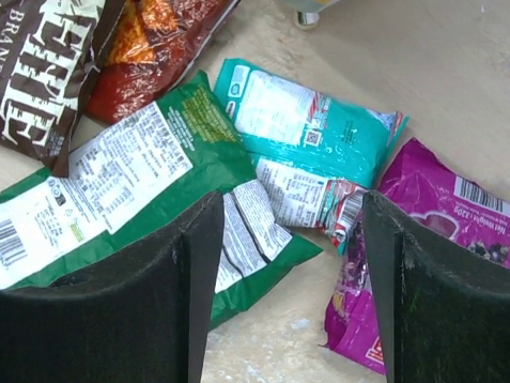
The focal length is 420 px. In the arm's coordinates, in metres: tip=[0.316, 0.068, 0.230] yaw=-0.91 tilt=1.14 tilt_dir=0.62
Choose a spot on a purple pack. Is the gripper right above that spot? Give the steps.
Purple pack: pixel (460, 229)
Where the gripper would land: (276, 229)
Error right in the picture ≈ 0.140 m
Error up in the picture ≈ 0.000 m
Picture right, in the arm's axes = (cos(yaw), sin(yaw)) = (cos(-0.91), sin(-0.91)) = (0.614, -0.790)
Picture up, in the arm's axes = (-sin(yaw), cos(yaw)) = (0.790, 0.614)
Move = error right × picture right + error up × picture up = 0.140 × (0.614, -0.790) + 0.000 × (0.790, 0.614) = (0.086, -0.111) m
New position = tip + move = (0.316, 0.068) + (0.086, -0.111) = (0.402, -0.043) m
Length of the move = √(0.086² + (-0.111)²) = 0.140 m
Lined up (within 0.02 m)? 0.140 ≥ 0.02, so no
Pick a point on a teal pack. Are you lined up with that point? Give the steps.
Teal pack: pixel (310, 121)
Where the gripper would land: (276, 229)
Error right in the picture ≈ 0.029 m
Error up in the picture ≈ 0.091 m
Picture right, in the arm's axes = (cos(yaw), sin(yaw)) = (cos(-0.91), sin(-0.91)) = (0.614, -0.790)
Picture up, in the arm's axes = (-sin(yaw), cos(yaw)) = (0.790, 0.614)
Move = error right × picture right + error up × picture up = 0.029 × (0.614, -0.790) + 0.091 × (0.790, 0.614) = (0.090, 0.033) m
New position = tip + move = (0.316, 0.068) + (0.090, 0.033) = (0.406, 0.101) m
Length of the move = √(0.090² + 0.033²) = 0.096 m
Lined up (within 0.02 m)? 0.096 ≥ 0.02, so no
